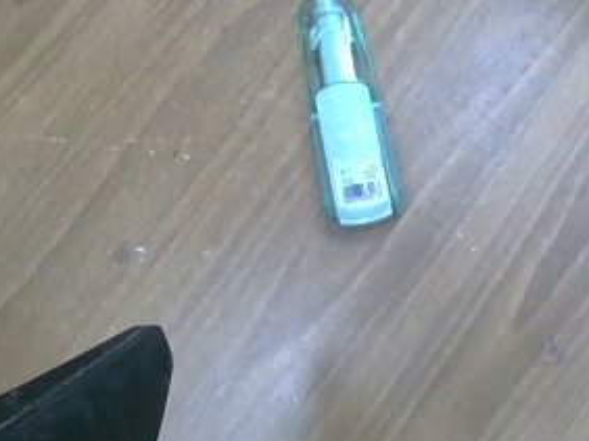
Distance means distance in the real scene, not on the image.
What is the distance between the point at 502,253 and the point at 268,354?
3.49 inches

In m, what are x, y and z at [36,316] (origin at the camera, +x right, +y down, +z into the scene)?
(-0.088, 0.034, 0.300)

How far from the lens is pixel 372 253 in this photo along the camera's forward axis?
0.287m

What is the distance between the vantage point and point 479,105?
0.291 m

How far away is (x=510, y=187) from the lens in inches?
11.20

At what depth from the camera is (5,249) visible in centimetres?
30.6

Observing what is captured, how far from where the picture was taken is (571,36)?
29.1 cm

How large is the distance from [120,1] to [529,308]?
18.7 centimetres

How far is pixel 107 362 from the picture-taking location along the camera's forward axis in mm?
131

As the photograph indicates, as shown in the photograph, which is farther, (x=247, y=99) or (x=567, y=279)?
(x=247, y=99)

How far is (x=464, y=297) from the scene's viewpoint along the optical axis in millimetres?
280

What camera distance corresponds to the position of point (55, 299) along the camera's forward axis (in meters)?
0.300

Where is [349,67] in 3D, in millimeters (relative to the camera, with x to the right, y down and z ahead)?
(20, -53, 287)

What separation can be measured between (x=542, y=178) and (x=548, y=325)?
52mm

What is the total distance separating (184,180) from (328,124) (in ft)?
0.185

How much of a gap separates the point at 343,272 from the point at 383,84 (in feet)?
0.229

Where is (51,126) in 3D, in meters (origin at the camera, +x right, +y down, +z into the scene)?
(-0.086, -0.033, 0.312)

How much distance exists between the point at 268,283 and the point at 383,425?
6.3cm

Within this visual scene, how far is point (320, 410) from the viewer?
0.281 meters

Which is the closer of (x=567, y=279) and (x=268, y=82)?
(x=567, y=279)
